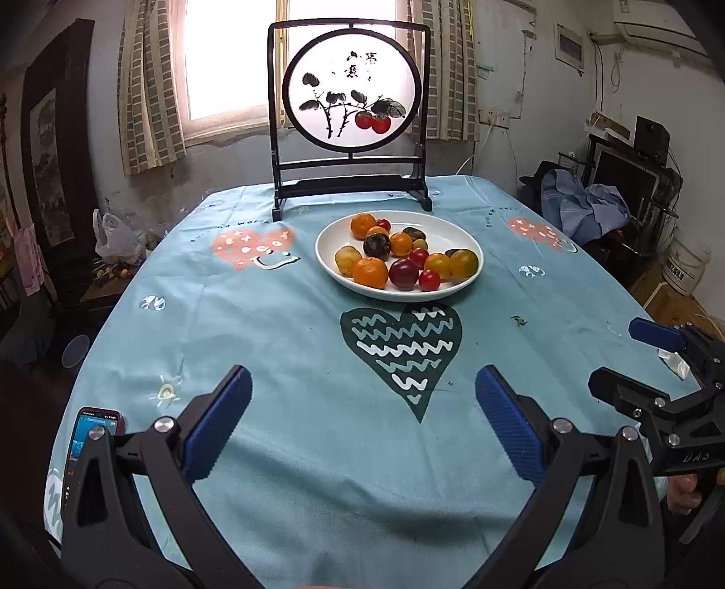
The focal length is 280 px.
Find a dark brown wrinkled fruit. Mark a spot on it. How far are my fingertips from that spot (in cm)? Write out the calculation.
Where the fingertips would meet: at (362, 359), depth ≈ 13.1 cm
Dark brown wrinkled fruit: at (376, 246), depth ≈ 41.1 cm
Ahead = object depth - fingertip depth = 41.1 - 13.1 = 28.0 cm
Right of the fingertips ≈ 2.1 cm
Down from the fingertips ≈ -9.6 cm
Total distance = √(ahead² + right² + down²) = √(28.0² + 2.1² + (-9.6)²) = 29.7 cm
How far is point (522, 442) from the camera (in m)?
0.067
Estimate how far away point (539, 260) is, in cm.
43.0
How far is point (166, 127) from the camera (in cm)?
81.6
